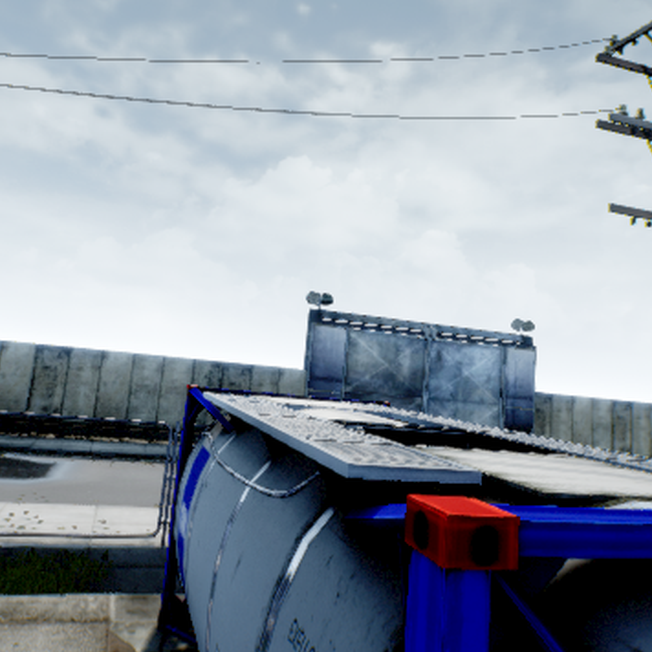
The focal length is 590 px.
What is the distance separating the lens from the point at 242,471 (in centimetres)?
518

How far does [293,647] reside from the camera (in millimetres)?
2902

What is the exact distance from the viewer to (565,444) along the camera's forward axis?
494 cm

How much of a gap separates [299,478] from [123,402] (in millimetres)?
20971

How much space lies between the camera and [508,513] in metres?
1.68

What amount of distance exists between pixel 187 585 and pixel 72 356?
18.9 m

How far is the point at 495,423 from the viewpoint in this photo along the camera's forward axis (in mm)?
28856

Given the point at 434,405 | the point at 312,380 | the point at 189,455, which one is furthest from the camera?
the point at 434,405

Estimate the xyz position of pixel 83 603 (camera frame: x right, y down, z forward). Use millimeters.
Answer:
(-3302, 3714, 8151)

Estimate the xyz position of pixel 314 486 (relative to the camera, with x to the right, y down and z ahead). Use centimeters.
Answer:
(-9, 100, 383)

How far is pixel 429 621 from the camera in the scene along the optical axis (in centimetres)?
163

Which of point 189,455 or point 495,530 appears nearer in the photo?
point 495,530

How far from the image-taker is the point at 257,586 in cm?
365

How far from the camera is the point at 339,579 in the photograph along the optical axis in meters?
2.82

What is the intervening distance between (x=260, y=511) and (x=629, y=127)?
8.22 m

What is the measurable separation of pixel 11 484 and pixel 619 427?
28.3 meters

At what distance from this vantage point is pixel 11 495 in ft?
46.1

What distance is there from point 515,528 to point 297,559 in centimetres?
195

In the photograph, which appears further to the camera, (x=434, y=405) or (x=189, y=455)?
(x=434, y=405)

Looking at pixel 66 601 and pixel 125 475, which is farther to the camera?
pixel 125 475

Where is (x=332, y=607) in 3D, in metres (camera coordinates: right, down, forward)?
(0.02, 1.25, 2.76)

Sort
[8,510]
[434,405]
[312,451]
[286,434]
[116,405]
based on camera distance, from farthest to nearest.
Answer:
[434,405], [116,405], [8,510], [286,434], [312,451]

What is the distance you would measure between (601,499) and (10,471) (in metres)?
17.6
